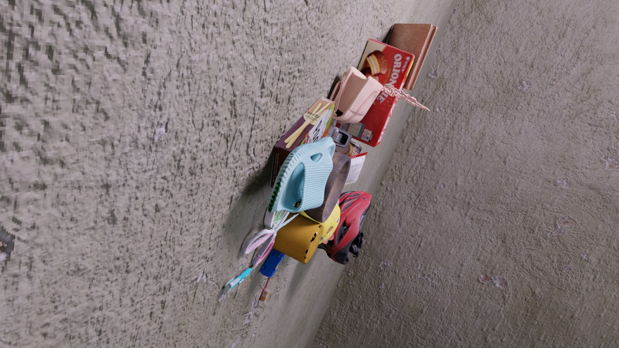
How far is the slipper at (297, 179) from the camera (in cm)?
80.0
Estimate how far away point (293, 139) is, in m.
0.827
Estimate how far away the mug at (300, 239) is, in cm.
100.8
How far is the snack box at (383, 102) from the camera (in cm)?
108.2
